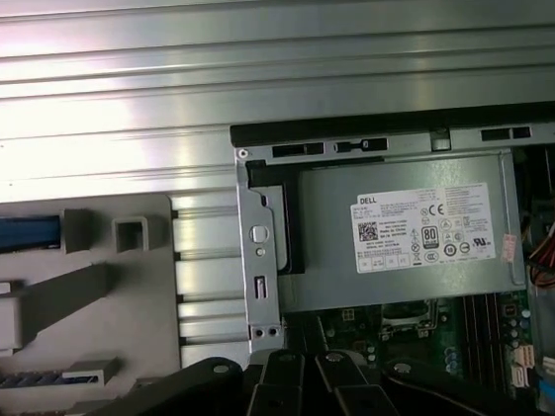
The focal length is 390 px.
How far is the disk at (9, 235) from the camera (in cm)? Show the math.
Actual span ≈ 2.4 cm
Endpoints: (9, 217), (10, 252)
Apparent span = √((10 − 9)² + (252 − 217)²) = 35 px
Distance from the camera = focal length × actual span ÷ apparent span = 390 × 2.4 ÷ 35 = 26.7 cm
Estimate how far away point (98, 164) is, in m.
0.372
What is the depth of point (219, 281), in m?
0.368
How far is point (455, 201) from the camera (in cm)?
21.5
